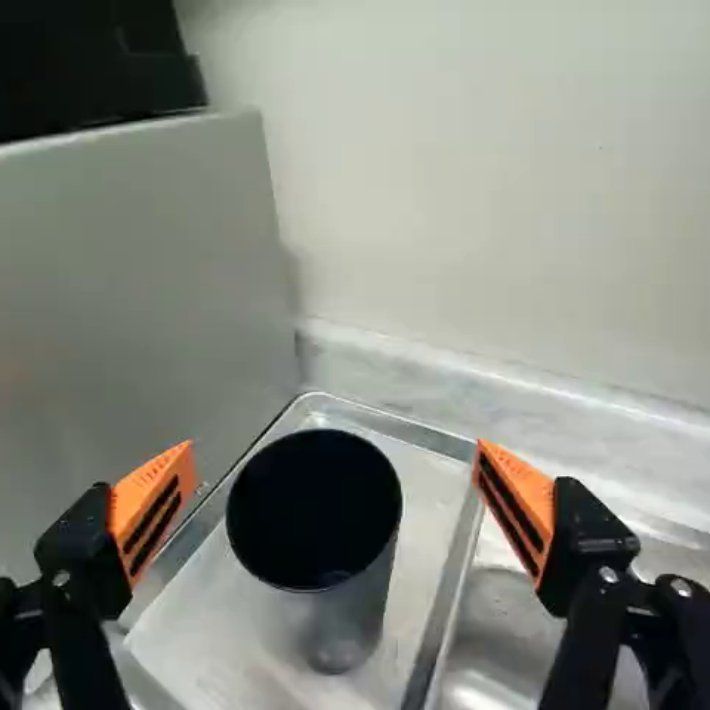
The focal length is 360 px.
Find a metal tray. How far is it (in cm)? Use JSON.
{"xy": [197, 651], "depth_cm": 27.0}
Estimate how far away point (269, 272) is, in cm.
33.9
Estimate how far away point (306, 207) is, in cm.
38.1
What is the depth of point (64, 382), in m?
0.203
